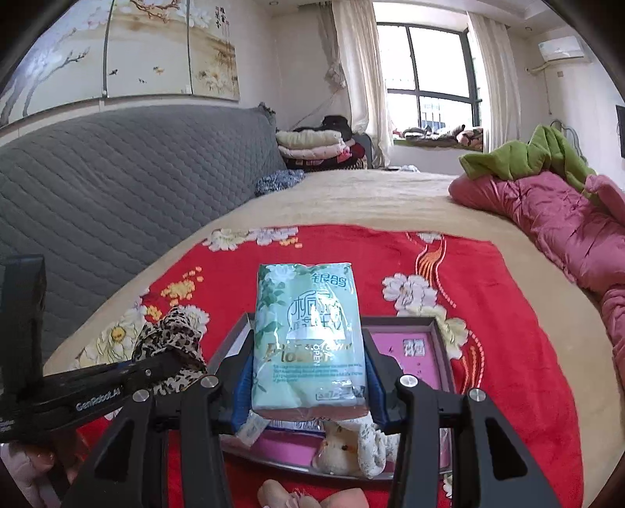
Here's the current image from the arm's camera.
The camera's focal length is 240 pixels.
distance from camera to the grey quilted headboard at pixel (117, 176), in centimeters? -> 51.2
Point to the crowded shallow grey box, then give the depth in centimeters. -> (423, 366), 27.6 cm
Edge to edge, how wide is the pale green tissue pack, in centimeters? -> 4.6
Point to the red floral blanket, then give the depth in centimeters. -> (488, 313), 32.4 cm
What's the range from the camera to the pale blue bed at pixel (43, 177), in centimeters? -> Pale blue bed not visible.
